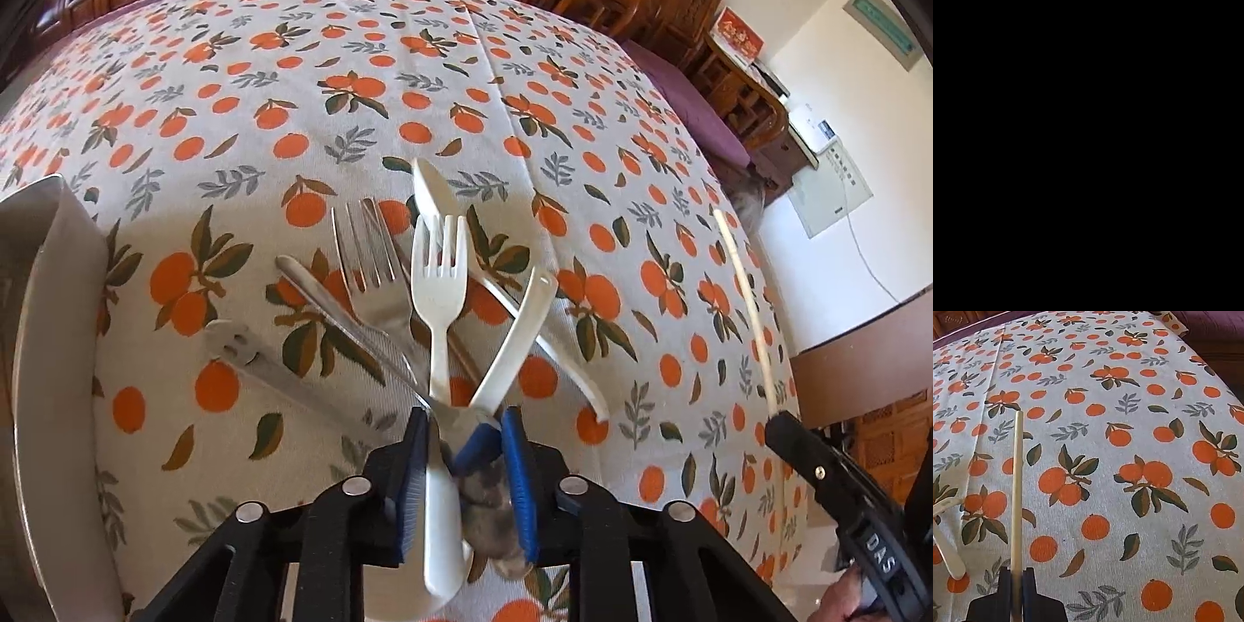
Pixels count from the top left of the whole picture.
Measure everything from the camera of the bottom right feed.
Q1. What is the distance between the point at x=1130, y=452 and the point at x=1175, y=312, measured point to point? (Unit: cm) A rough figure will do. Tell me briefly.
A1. Between the point at x=1130, y=452 and the point at x=1175, y=312, the distance is 65cm.

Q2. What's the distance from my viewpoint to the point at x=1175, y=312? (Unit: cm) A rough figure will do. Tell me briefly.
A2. The point at x=1175, y=312 sits 67cm from the camera.

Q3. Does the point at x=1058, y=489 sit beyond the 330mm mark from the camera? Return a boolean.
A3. False

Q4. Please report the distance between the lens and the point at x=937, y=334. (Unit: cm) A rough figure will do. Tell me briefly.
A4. Along the camera's viewing axis, the point at x=937, y=334 is 107cm out.

